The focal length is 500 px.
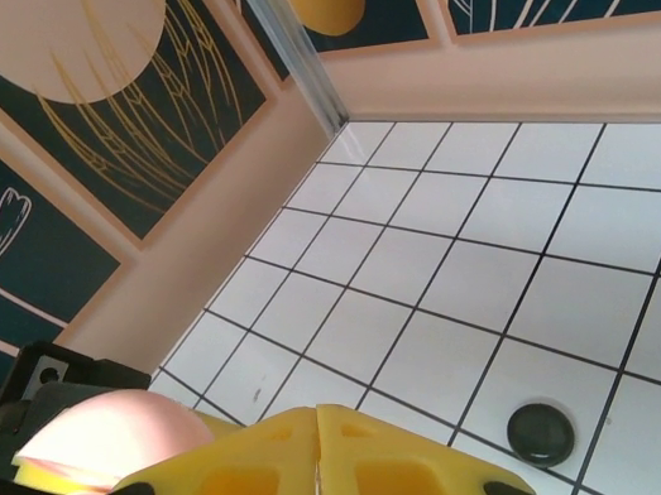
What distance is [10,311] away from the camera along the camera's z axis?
59.0 cm

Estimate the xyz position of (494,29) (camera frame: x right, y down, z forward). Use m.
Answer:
(0.201, -0.268, 0.620)

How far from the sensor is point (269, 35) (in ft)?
2.60

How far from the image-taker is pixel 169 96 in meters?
0.69

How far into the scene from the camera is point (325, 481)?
6.4 cm

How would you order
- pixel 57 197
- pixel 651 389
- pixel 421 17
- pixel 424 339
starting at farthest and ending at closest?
1. pixel 421 17
2. pixel 57 197
3. pixel 424 339
4. pixel 651 389

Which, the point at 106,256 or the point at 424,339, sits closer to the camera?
the point at 424,339

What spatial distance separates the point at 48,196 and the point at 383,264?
16.64 inches

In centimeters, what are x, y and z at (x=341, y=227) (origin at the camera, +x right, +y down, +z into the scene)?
(1.5, -2.7, 69.2)

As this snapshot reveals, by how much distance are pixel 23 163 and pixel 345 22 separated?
1.586 ft

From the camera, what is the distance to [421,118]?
0.78 m

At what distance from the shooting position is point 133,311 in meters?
0.70

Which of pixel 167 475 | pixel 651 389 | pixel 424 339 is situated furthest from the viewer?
pixel 424 339

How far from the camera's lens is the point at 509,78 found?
66.2 cm

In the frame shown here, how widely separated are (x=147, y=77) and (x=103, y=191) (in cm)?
16.6

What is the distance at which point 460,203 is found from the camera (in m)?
0.62

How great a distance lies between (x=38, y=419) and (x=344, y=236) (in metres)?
0.56

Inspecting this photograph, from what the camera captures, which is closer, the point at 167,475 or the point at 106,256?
the point at 167,475

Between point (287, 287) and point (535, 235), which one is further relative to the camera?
point (287, 287)

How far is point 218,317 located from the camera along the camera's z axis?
27.14 inches

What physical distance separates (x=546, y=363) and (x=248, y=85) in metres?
0.59

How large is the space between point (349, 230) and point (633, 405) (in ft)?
1.25

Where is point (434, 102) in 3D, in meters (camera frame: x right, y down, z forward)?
(0.158, -0.222, 0.771)
